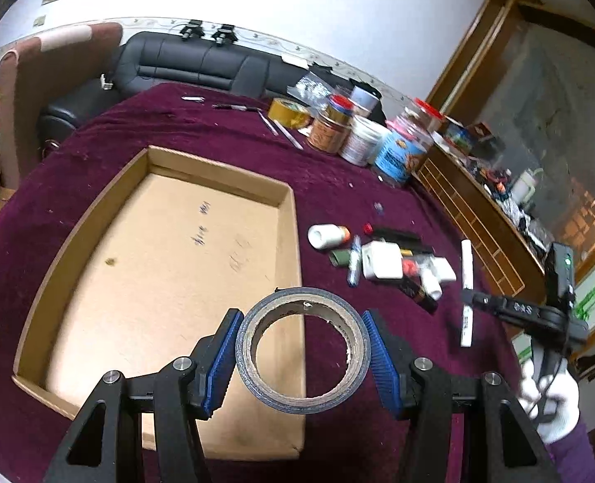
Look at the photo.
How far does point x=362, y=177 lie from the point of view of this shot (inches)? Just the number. 21.6
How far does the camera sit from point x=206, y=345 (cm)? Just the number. 8.5
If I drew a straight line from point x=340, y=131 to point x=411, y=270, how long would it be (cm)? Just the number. 34.2
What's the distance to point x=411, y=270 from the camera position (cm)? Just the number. 34.4
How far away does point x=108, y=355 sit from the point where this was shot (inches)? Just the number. 5.4
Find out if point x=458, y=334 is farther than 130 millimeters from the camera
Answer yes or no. Yes.
